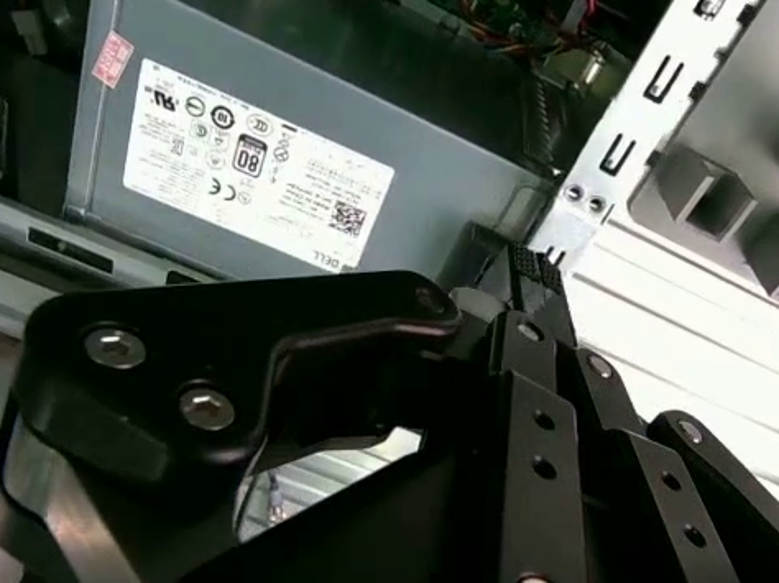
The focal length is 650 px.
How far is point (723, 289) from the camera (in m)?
0.394
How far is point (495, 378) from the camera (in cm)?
10.4
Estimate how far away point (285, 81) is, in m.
0.185
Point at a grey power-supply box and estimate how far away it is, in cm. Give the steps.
Position in the image: (278, 123)
Edge pixels: (79, 93), (521, 149)
Apparent span = sqrt((521 - 79)^2 + (149 - 93)^2) = 446 px
Actual span: about 13.3 cm
Depth = focal length * actual span / apparent span = 650 * 13.3 / 446 = 19.4 cm
